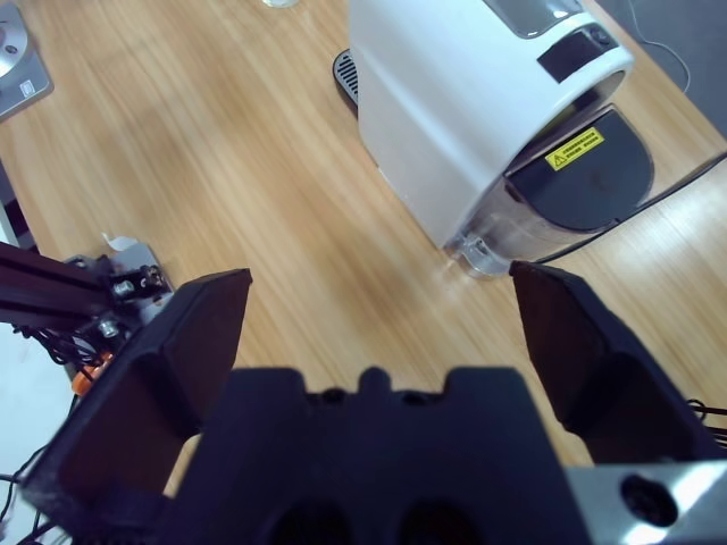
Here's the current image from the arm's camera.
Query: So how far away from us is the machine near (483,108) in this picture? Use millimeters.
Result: approx. 212 millimeters
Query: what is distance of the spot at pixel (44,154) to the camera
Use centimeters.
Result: approx. 39.3 centimeters
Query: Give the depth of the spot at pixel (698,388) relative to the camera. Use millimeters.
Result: approx. 367 millimeters
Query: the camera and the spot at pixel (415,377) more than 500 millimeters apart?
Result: no
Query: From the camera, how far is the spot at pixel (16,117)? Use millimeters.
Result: approx. 402 millimeters
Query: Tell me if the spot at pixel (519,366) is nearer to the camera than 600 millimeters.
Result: yes
